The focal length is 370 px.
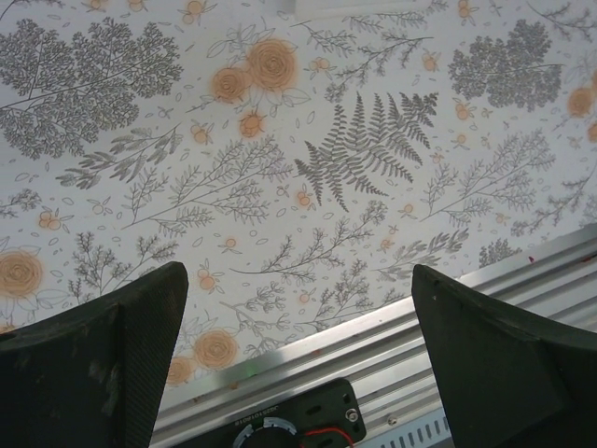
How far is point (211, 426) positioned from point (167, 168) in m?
0.249

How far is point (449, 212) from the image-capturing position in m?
0.374

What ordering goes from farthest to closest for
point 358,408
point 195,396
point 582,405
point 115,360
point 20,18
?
point 358,408 → point 195,396 → point 20,18 → point 115,360 → point 582,405

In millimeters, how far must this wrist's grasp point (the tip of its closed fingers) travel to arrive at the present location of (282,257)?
199

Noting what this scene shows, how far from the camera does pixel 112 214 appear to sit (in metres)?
0.314

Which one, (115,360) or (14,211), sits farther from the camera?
(14,211)

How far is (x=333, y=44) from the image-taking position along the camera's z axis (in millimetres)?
332

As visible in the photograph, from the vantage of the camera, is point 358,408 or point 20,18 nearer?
point 20,18

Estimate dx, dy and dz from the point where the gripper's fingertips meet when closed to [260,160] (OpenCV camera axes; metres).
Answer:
(-0.032, -0.077, 0.183)

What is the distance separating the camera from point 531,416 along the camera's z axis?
78 millimetres

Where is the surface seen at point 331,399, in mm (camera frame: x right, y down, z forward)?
(37, 176, 365)

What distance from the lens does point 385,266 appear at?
0.368 metres

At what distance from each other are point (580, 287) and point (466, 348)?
1.388 feet

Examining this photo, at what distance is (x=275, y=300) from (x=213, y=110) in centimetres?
18.3

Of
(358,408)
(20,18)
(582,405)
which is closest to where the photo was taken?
(582,405)

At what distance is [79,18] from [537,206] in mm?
473

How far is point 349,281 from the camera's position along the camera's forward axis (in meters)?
0.363

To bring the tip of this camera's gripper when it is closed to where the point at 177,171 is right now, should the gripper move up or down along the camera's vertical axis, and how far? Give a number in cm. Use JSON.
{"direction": "up", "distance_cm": 6.6}

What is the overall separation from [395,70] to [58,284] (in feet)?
1.186

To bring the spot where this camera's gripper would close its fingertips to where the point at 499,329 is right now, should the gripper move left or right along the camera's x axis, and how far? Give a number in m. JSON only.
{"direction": "right", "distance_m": 0.049}

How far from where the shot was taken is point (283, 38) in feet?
1.059

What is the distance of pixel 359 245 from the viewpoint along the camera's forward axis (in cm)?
36.0

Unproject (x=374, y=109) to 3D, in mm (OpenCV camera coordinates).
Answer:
(76, -109, 346)

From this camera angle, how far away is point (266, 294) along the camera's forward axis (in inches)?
13.73

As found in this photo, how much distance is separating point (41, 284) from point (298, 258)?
0.226 meters

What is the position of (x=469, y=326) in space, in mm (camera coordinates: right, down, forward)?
(50, 29, 104)

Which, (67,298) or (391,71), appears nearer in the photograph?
(67,298)
